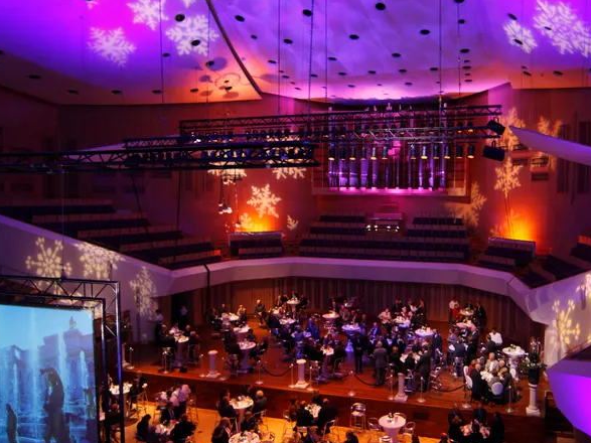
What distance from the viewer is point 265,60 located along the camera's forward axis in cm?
1479

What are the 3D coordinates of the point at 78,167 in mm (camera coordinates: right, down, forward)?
(-3323, -852, 9129)

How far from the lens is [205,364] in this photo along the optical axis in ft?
41.8

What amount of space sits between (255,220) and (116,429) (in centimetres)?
973

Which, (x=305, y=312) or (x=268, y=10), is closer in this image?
(x=268, y=10)

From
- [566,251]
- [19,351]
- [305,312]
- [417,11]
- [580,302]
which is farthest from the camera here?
[305,312]

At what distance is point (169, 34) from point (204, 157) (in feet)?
17.0

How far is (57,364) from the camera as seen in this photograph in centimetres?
697

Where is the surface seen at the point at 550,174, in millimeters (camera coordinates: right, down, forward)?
(7139, -1318, 13957)

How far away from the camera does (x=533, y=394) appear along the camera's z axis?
8703mm

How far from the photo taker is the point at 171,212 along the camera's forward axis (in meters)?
19.1

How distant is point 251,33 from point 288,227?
7.66m

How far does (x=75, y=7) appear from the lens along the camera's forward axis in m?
11.9

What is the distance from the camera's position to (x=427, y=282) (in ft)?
50.9

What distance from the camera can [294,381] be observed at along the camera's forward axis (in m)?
11.2

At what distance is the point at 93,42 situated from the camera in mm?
13368

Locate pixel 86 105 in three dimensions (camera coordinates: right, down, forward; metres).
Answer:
(-6.57, -3.77, 18.71)

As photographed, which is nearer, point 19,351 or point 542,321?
point 19,351

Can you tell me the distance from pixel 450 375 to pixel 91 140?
545 inches

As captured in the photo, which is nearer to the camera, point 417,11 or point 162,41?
point 417,11

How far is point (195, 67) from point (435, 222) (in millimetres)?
8968

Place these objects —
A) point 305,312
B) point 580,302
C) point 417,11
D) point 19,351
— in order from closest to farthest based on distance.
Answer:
1. point 19,351
2. point 580,302
3. point 417,11
4. point 305,312

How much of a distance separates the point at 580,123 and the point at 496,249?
13.8 feet
